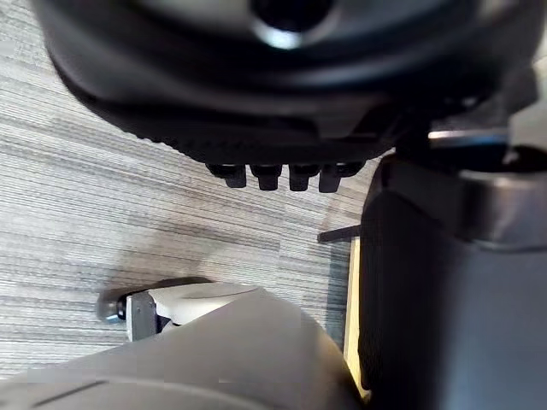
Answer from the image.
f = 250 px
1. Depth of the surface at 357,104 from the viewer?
I'd estimate 4.7 cm.
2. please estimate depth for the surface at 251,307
I'd estimate 10.8 cm.
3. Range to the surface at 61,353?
38.7 cm, roughly.
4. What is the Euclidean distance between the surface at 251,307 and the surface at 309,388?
My estimate is 5.1 cm.
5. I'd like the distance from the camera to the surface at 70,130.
I'd estimate 41.1 cm.
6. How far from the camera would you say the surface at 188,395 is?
Approximately 6.0 cm.
